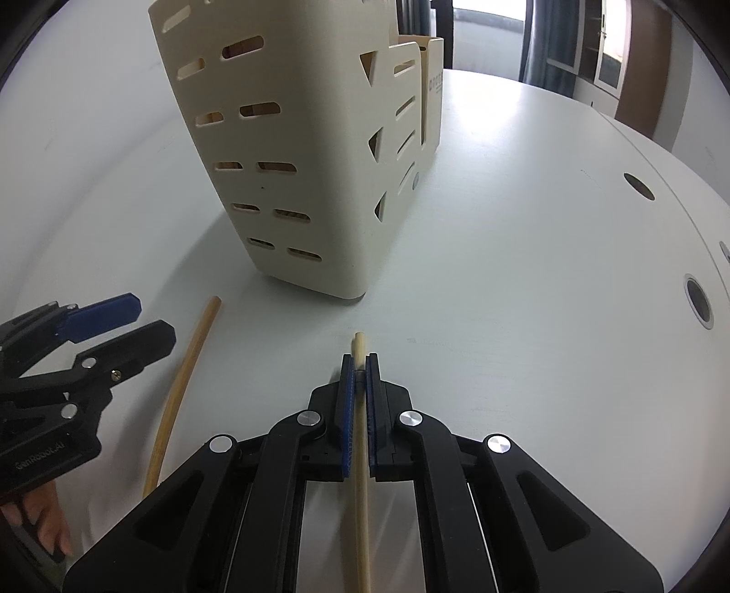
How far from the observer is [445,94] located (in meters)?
0.343

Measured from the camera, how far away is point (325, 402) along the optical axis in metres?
0.087

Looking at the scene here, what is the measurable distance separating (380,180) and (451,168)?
126 mm

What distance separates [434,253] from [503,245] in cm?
4.7

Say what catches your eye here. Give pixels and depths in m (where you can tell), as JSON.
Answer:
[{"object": "white table", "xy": [525, 256], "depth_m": 0.154}, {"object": "cardboard box", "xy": [434, 87]}, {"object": "pale thin chopstick", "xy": [361, 479], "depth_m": 0.095}]

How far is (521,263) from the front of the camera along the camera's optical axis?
150 mm

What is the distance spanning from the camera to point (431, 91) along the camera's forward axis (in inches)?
5.82

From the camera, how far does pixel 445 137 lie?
0.803 feet

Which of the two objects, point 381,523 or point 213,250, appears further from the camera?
point 213,250

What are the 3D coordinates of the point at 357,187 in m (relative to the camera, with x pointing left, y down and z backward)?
(0.003, -0.040, -0.097)

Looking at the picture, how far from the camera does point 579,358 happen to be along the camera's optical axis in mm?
114

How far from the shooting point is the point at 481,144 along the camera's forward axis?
0.774ft

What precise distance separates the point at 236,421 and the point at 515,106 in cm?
51.6

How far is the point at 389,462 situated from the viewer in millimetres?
63

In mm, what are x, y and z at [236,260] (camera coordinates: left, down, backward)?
(87, -24, -171)

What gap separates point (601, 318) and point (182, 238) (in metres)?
0.310

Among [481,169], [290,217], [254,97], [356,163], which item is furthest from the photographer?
[481,169]

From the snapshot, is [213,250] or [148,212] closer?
[213,250]
